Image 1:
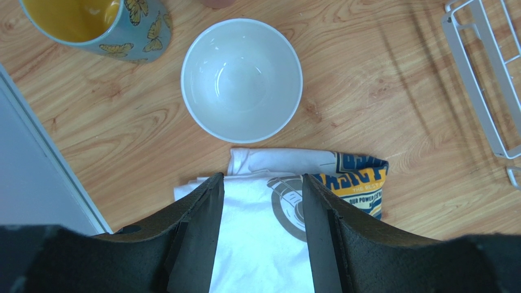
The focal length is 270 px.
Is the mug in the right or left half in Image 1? Left
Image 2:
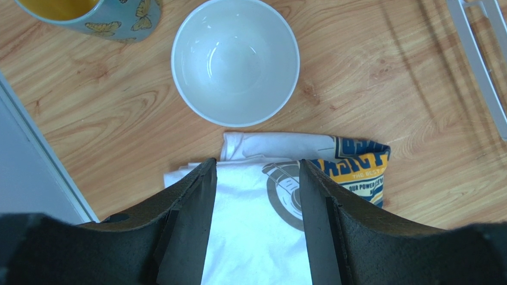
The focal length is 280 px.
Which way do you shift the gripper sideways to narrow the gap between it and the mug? Left
